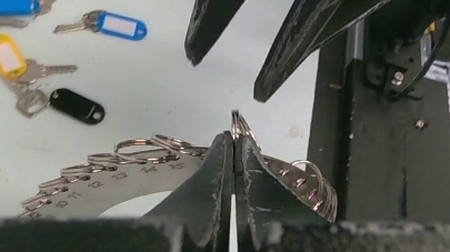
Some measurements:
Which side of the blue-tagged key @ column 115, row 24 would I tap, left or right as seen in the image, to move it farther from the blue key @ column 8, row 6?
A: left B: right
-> A
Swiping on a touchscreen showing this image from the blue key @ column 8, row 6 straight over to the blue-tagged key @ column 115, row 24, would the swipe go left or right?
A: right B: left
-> A
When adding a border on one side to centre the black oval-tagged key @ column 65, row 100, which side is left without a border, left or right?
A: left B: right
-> B
